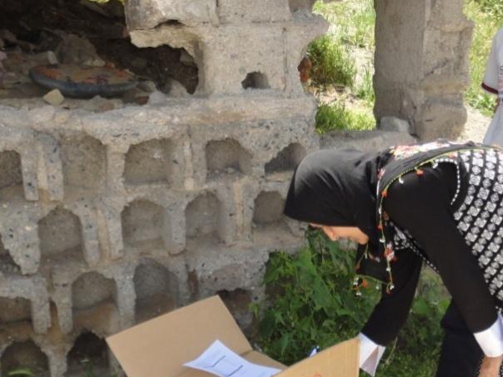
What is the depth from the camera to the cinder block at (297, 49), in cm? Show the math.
Opposite edges: (313, 12), (285, 89)
Actual span parallel to the image plane ≈ 33.7 cm
Apparent span = √((313 − 285)² + (89 − 12)²) = 82 px
Focal length ≈ 790 px
Distance from the camera = focal length × actual span ÷ apparent span = 790 × 33.7 ÷ 82 = 324.7 cm
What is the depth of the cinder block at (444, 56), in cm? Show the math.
Opposite edges: (465, 20), (465, 84)
Actual span parallel to the image plane ≈ 30.8 cm
Apparent span = 84 − 20 = 64 px
Distance from the camera = focal length × actual span ÷ apparent span = 790 × 30.8 ÷ 64 = 380.2 cm
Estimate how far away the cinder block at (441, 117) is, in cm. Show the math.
Opposite edges: (414, 120), (466, 120)
Actual span parallel to the image plane ≈ 25.4 cm
Apparent span = 466 − 414 = 52 px
Distance from the camera = focal length × actual span ÷ apparent span = 790 × 25.4 ÷ 52 = 385.9 cm
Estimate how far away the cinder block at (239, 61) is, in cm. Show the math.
Opposite edges: (196, 59), (285, 59)
Actual span parallel to the image plane ≈ 35.7 cm
Apparent span = 285 − 196 = 89 px
Distance from the camera = focal length × actual span ÷ apparent span = 790 × 35.7 ÷ 89 = 316.9 cm
